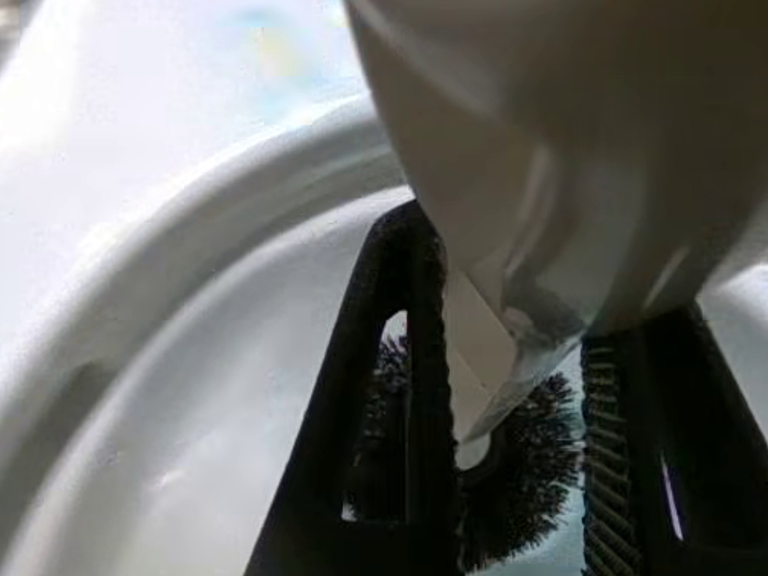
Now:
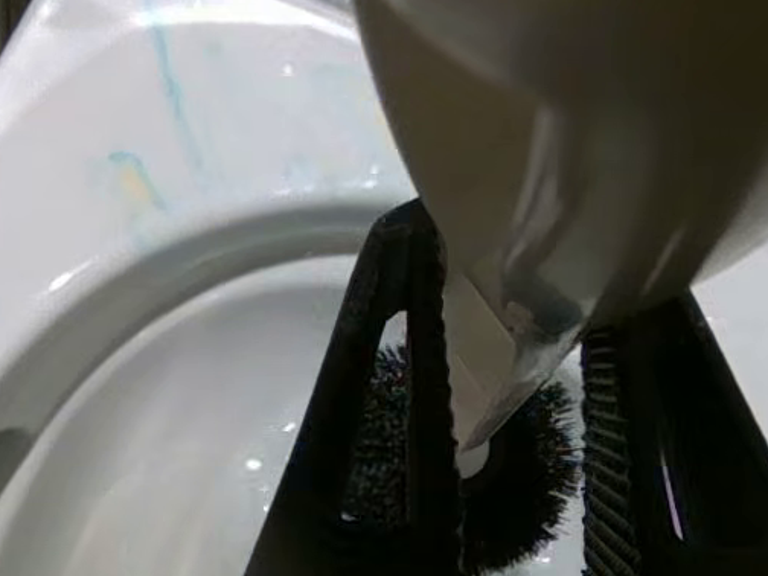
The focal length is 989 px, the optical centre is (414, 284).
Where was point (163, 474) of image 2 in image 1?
[256, 432]
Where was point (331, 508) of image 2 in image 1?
on the gripper
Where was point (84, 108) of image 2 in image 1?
out of view
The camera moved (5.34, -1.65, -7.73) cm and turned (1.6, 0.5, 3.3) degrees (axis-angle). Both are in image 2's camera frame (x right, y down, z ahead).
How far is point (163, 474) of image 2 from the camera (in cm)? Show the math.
Same point in image 1: (256, 432)
Lens distortion: small
With the camera's turn undone = (256, 432) rotated by (-1.6, -0.5, -3.3) degrees = (256, 470)
Shift in x = 256 - 163 = 93 px
Pixels from centre = 256 - 414 = -158 px
Depth = (focal length · move right - pixels from centre · move ahead) / shift = (989 · 5.34 - (-158) · (-7.73)) / 93 = (5281.26 - 1221.34) / 93 = 4059.92 / 93 = 43.7 cm
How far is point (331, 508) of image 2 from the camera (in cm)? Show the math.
Same point in image 1: it moves with the camera, so can't triangulate
Depth by eye ≈ 8.4 cm
